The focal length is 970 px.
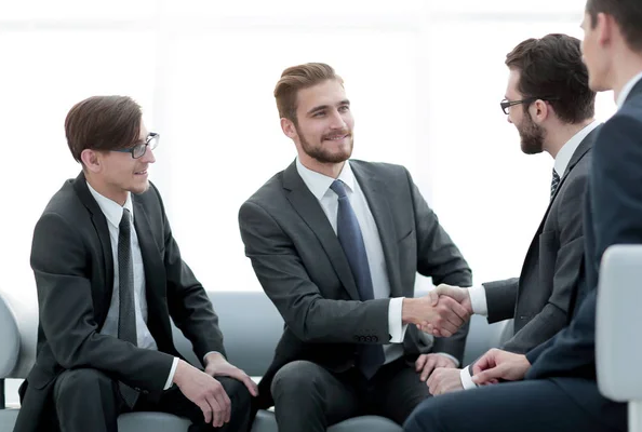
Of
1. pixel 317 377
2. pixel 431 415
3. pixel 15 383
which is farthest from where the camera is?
pixel 15 383

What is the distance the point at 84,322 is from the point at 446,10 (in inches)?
132

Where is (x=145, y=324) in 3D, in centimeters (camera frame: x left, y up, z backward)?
(62, -38, -341)

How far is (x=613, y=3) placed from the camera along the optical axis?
7.06 ft

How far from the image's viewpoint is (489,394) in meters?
2.18

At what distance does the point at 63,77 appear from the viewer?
19.1ft

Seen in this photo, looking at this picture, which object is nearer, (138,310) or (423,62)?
(138,310)

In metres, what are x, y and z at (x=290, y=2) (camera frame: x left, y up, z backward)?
(0.18, 1.27, -5.78)

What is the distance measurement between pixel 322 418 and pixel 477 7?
338 centimetres

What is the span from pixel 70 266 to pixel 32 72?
9.81 feet

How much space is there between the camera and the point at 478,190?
565 centimetres

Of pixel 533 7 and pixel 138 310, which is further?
pixel 533 7

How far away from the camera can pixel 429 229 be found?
3573 mm

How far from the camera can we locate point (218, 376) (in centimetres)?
329

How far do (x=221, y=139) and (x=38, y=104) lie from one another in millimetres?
1115

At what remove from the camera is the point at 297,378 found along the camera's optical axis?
10.1 ft

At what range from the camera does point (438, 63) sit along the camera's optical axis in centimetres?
570

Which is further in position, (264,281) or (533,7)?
(533,7)

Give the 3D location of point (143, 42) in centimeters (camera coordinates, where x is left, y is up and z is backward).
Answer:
(107, 104, -581)

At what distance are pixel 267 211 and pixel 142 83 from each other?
260 cm

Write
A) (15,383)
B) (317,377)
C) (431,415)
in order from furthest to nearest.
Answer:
1. (15,383)
2. (317,377)
3. (431,415)

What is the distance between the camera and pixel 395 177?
3.60 metres

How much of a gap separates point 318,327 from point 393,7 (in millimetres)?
3004
